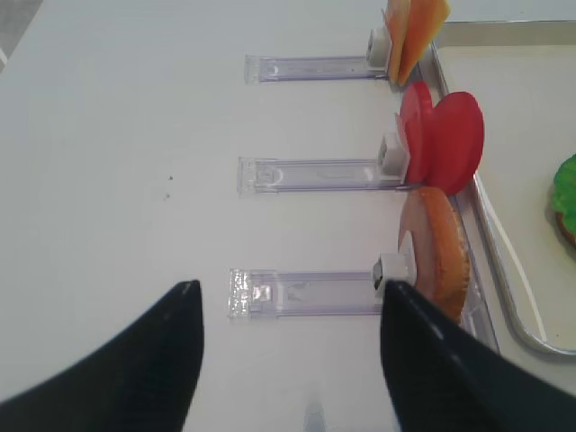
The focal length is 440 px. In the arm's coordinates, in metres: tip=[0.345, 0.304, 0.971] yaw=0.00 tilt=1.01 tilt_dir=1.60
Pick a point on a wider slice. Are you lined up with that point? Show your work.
Wider slice: at (428, 215)
Spot straight below the gripper: (308, 426)
Offset right in the picture ~ 0.077 m
Offset up in the picture ~ 0.096 m
Picture right, in the arm's axes = (cos(yaw), sin(yaw)) = (cos(0.00), sin(0.00)) = (1.000, 0.000)
Picture up, in the arm's axes = (-sin(yaw), cos(yaw)) = (0.000, 1.000)
Move = offset right * picture right + offset up * picture up = 0.077 * (1.000, 0.000) + 0.096 * (0.000, 1.000) = (0.077, 0.096) m
Goal = tip + move = (0.345, 0.304) + (0.077, 0.096) = (0.422, 0.400) m
Distance to move = sqrt(0.077**2 + 0.096**2) = 0.123 m
Lined up (within 0.02 m)? 0.123 >= 0.02, so no
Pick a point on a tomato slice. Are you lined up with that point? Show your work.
Tomato slice: at (417, 99)
Spot straight below the gripper: (308, 426)
Offset right in the picture ~ 0.094 m
Offset up in the picture ~ 0.212 m
Picture right, in the arm's axes = (cos(yaw), sin(yaw)) = (cos(0.00), sin(0.00)) = (1.000, 0.000)
Picture up, in the arm's axes = (-sin(yaw), cos(yaw)) = (0.000, 1.000)
Move = offset right * picture right + offset up * picture up = 0.094 * (1.000, 0.000) + 0.212 * (0.000, 1.000) = (0.094, 0.212) m
Goal = tip + move = (0.345, 0.304) + (0.094, 0.212) = (0.439, 0.516) m
Distance to move = sqrt(0.094**2 + 0.212**2) = 0.232 m
Lined up (within 0.02 m)? 0.232 >= 0.02, so no
